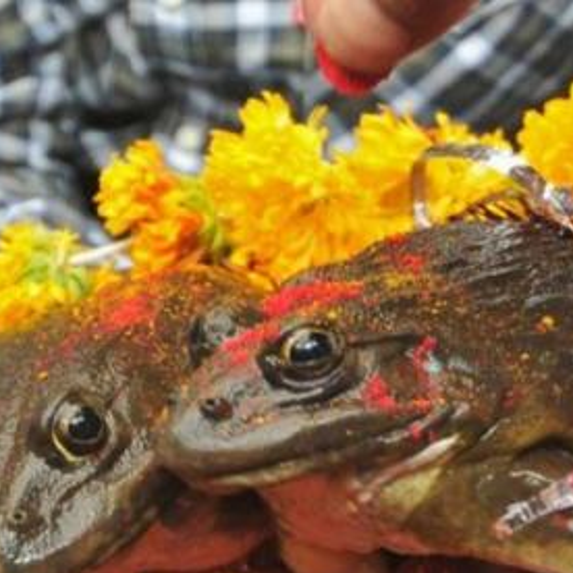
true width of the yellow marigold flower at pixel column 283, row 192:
4.0 cm
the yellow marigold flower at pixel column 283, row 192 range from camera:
64.2 cm
